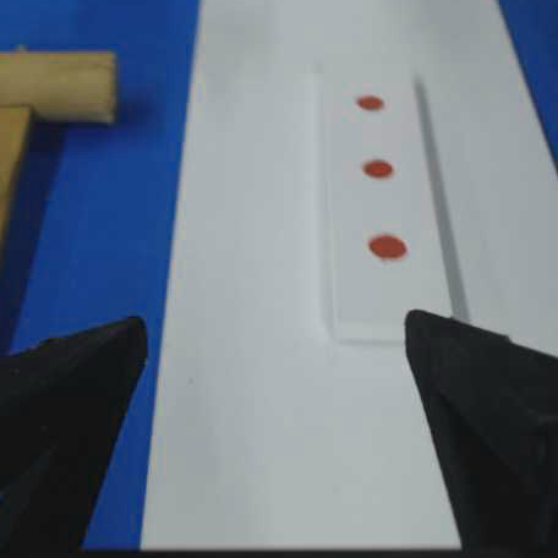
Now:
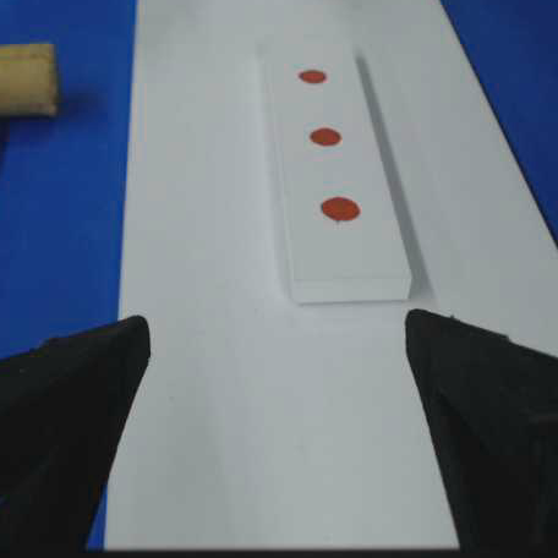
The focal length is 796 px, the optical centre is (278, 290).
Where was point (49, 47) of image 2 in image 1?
[111, 56]
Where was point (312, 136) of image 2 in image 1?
[365, 167]
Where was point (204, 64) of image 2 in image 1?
[262, 78]
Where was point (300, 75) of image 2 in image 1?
[358, 101]
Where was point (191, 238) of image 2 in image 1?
[237, 262]
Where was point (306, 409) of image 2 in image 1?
[338, 451]
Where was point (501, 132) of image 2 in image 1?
[555, 172]
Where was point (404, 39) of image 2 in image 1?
[464, 64]
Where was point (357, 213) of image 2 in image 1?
[405, 252]
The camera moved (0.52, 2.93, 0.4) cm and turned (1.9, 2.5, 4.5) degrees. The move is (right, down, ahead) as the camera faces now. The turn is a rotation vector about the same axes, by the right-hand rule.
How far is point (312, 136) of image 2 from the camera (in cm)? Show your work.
In image 1: (365, 167)
Lens distortion: small
Without the rotation = (365, 167) rotated by (-1.9, -2.5, -4.5) degrees = (321, 189)
Parallax in y = 189 - 136 = 53 px
Pixels from centre = 189 - 290 = -101 px
Depth = (focal length * move down - pixels from centre * move ahead) / parallax = (796 * 2.93 - (-101) * 0.4) / 53 = (2332.28 - (-40.4)) / 53 = 2372.68 / 53 = 44.8 cm
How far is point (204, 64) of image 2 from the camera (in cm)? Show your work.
In image 1: (262, 78)
Lens distortion: small
Without the rotation = (262, 78) rotated by (-1.9, -2.5, -4.5) degrees = (212, 109)
Parallax in y = 109 - 64 = 45 px
Pixels from centre = 109 - 290 = -181 px
Depth = (focal length * move down - pixels from centre * move ahead) / parallax = (796 * 2.93 - (-181) * 0.4) / 45 = (2332.28 - (-72.4)) / 45 = 2404.68 / 45 = 53.4 cm
